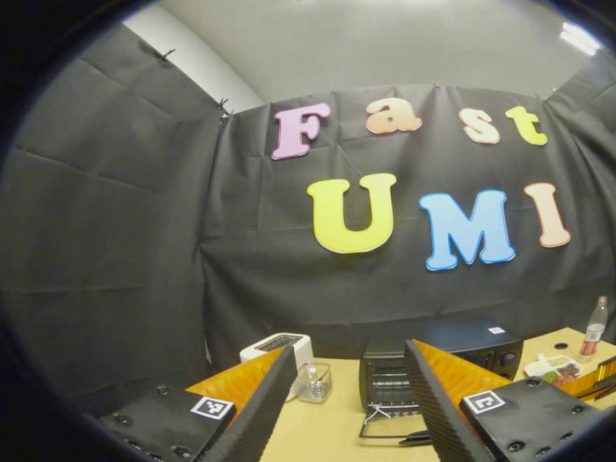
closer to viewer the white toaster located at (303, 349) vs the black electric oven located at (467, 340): The black electric oven.
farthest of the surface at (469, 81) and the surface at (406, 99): The surface at (469, 81).
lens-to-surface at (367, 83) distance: 2.29 m.
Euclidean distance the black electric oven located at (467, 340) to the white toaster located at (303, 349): 0.45 m.
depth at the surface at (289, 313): 0.89 m.
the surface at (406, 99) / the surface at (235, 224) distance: 1.14 m.
